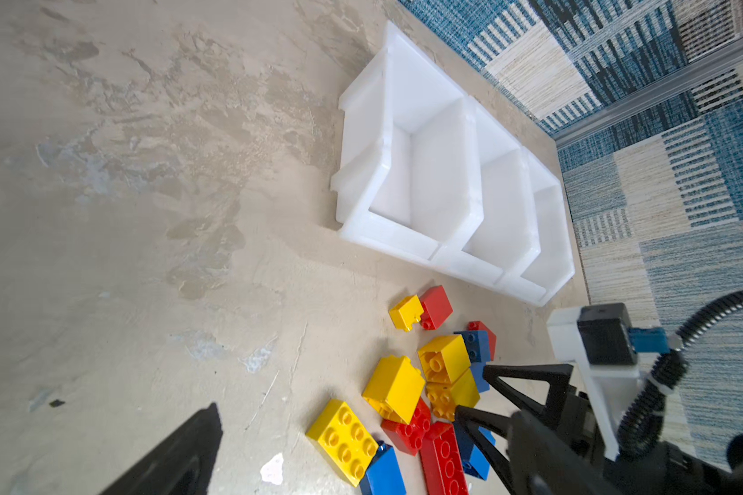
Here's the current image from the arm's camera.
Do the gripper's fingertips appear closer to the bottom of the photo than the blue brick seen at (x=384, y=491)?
no

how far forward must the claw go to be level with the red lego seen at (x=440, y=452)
0.107 m

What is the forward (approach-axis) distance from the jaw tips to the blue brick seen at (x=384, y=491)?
0.073 m

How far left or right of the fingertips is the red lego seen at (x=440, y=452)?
right: 0.072 m

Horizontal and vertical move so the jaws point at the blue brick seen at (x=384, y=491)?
right: 0.018 m, then down: 0.175 m

